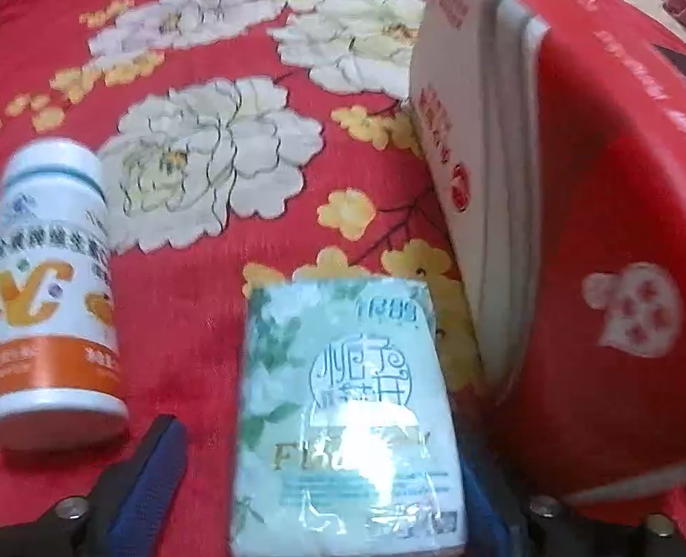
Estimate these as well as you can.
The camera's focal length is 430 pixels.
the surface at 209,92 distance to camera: 0.197 m.
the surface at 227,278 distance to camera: 0.140 m.
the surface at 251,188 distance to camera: 0.160 m.
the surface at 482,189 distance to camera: 0.119 m.
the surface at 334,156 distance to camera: 0.169 m.
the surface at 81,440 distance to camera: 0.104 m.
